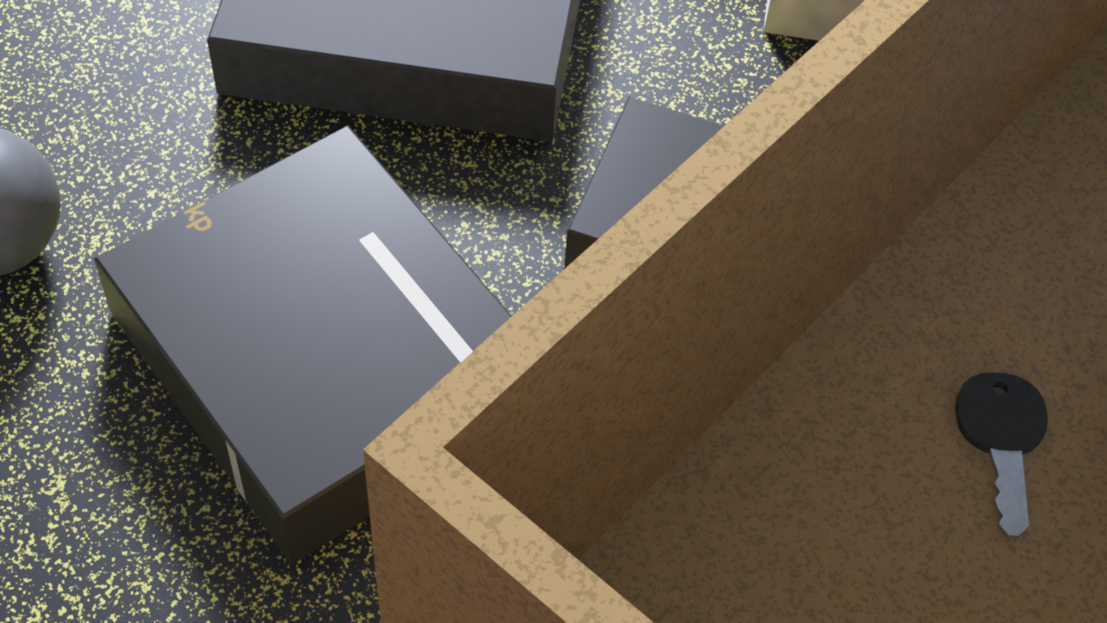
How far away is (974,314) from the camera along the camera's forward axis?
1.537ft

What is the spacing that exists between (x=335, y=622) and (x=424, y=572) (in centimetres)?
9.7

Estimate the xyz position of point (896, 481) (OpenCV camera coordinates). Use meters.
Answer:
(0.087, 0.043, 0.439)

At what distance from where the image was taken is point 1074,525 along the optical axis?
0.43m

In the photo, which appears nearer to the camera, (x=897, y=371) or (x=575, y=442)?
(x=575, y=442)

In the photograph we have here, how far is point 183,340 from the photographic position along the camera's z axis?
0.43 m

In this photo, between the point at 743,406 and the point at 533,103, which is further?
the point at 533,103

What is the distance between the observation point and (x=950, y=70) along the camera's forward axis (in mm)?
420

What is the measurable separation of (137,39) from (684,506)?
0.22 metres

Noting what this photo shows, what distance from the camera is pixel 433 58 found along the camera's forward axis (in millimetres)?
483

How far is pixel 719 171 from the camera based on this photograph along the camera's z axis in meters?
0.34

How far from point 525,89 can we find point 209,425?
0.13 metres

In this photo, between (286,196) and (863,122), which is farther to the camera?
(286,196)

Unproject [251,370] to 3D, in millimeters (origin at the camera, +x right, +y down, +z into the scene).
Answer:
(-74, 14, 422)

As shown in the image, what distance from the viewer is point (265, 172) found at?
0.46m

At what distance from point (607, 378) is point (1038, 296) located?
0.558 ft

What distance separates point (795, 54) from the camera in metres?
0.52
